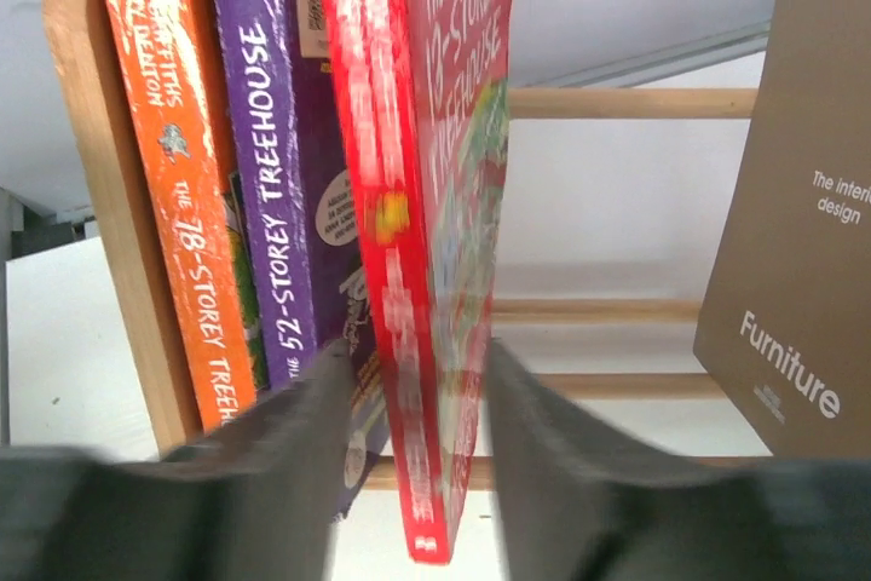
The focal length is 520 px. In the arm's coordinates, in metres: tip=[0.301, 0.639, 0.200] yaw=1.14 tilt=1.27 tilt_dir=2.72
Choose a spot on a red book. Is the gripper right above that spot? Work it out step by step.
Red book: at (426, 242)
Where the gripper would land: (417, 349)
Offset right in the picture ≈ 0.003 m
Offset up in the picture ≈ 0.013 m
Picture right, in the arm's axes = (cos(yaw), sin(yaw)) = (cos(1.14), sin(1.14)) = (0.418, 0.909)
Picture up, in the arm's axes = (-sin(yaw), cos(yaw)) = (-0.909, 0.418)
Move = offset right × picture right + offset up × picture up = 0.003 × (0.418, 0.909) + 0.013 × (-0.909, 0.418) = (-0.011, 0.008) m
Goal = tip + move = (0.301, 0.639) + (-0.011, 0.008) = (0.290, 0.647) m
Length of the move = √((-0.011)² + 0.008²) = 0.014 m
Lined up (within 0.02 m)? 0.014 < 0.02, so yes
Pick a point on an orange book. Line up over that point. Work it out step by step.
Orange book: at (178, 206)
Where the gripper would land: (417, 349)
Offset right in the picture ≈ -0.070 m
Offset up in the picture ≈ 0.039 m
Picture right, in the arm's axes = (cos(yaw), sin(yaw)) = (cos(1.14), sin(1.14)) = (0.418, 0.909)
Picture up, in the arm's axes = (-sin(yaw), cos(yaw)) = (-0.909, 0.418)
Move = offset right × picture right + offset up × picture up = -0.070 × (0.418, 0.909) + 0.039 × (-0.909, 0.418) = (-0.065, -0.047) m
Goal = tip + move = (0.301, 0.639) + (-0.065, -0.047) = (0.236, 0.592) m
Length of the move = √((-0.065)² + (-0.047)²) = 0.080 m
Lined up to begin with (within 0.02 m)? 0.080 ≥ 0.02, so no
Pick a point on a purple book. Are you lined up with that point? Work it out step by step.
Purple book: at (282, 182)
Where the gripper would land: (417, 349)
Offset right in the picture ≈ -0.038 m
Offset up in the picture ≈ 0.044 m
Picture right, in the arm's axes = (cos(yaw), sin(yaw)) = (cos(1.14), sin(1.14)) = (0.418, 0.909)
Picture up, in the arm's axes = (-sin(yaw), cos(yaw)) = (-0.909, 0.418)
Move = offset right × picture right + offset up × picture up = -0.038 × (0.418, 0.909) + 0.044 × (-0.909, 0.418) = (-0.056, -0.016) m
Goal = tip + move = (0.301, 0.639) + (-0.056, -0.016) = (0.245, 0.623) m
Length of the move = √((-0.056)² + (-0.016)²) = 0.058 m
Lined up (within 0.02 m)? 0.058 ≥ 0.02, so no
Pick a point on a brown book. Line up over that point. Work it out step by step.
Brown book: at (837, 218)
Where the gripper would land: (417, 349)
Offset right in the picture ≈ 0.162 m
Offset up in the picture ≈ 0.060 m
Picture right, in the arm's axes = (cos(yaw), sin(yaw)) = (cos(1.14), sin(1.14)) = (0.418, 0.909)
Picture up, in the arm's axes = (-sin(yaw), cos(yaw)) = (-0.909, 0.418)
Move = offset right × picture right + offset up × picture up = 0.162 × (0.418, 0.909) + 0.060 × (-0.909, 0.418) = (0.013, 0.172) m
Goal = tip + move = (0.301, 0.639) + (0.013, 0.172) = (0.314, 0.811) m
Length of the move = √(0.013² + 0.172²) = 0.172 m
Lined up to begin with (within 0.02 m)? 0.172 ≥ 0.02, so no
